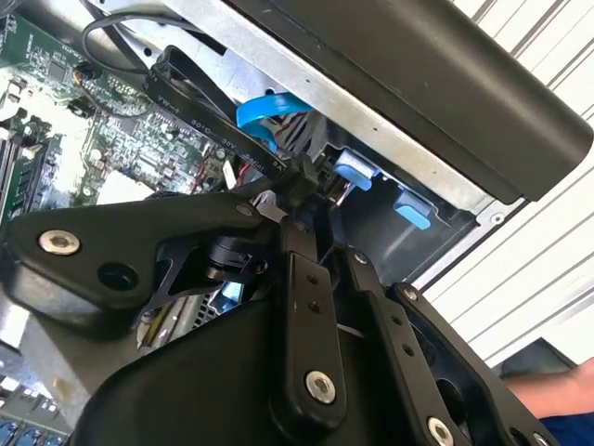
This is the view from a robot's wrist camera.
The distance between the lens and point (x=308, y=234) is 12.5 centimeters.
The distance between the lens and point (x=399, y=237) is 20.4 centimeters.
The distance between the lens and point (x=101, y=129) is 29.2 centimeters.
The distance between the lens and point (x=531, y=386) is 62.4 centimeters.
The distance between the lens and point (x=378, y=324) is 9.1 centimeters.
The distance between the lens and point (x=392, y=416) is 7.1 centimeters.
